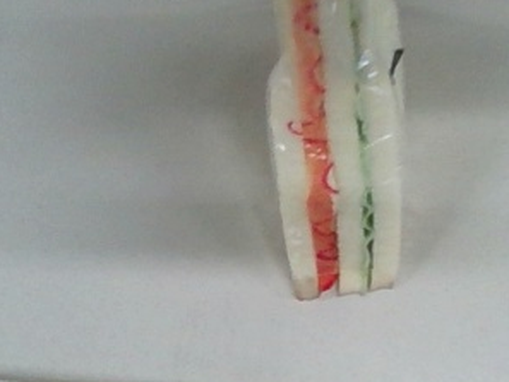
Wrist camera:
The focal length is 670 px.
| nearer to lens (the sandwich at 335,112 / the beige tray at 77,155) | sandwich |
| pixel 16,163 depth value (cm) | 34.7 |
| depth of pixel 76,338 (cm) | 31.8 |
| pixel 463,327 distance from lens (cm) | 29.3 |
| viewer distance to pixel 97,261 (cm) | 32.7 |
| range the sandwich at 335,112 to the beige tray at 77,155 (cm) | 15.0 |
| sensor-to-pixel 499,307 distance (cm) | 29.3 |
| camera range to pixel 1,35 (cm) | 36.9 |
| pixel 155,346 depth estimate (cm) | 31.2 |
